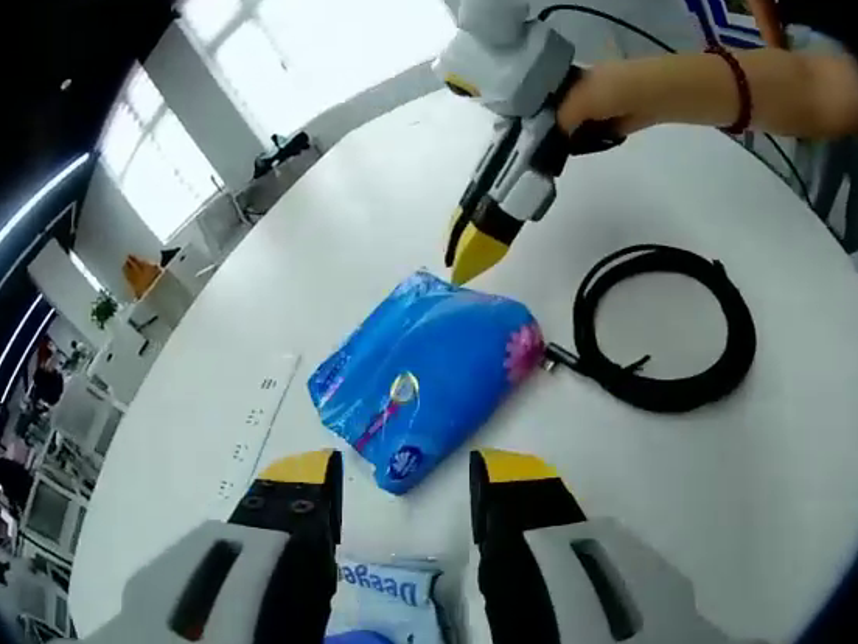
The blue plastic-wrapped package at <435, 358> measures 0.123 m across.
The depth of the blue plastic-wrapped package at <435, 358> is 0.180 m.
